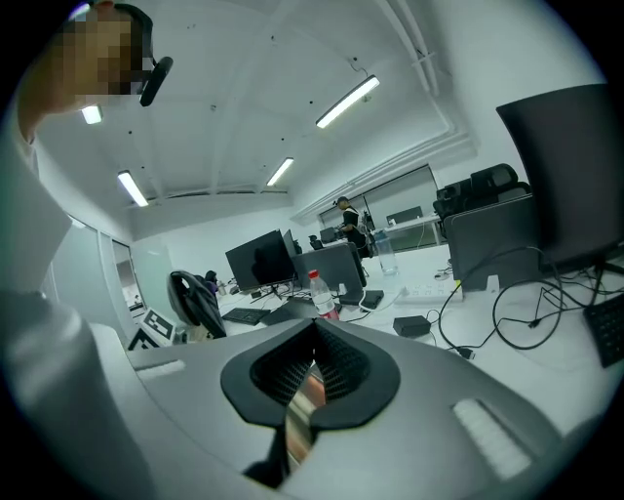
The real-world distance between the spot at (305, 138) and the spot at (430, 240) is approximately 3.73 metres.
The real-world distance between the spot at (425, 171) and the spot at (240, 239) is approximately 5.00 metres.
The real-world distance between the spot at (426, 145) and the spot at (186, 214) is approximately 5.67 metres.
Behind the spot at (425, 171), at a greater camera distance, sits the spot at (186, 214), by 0.74 metres.
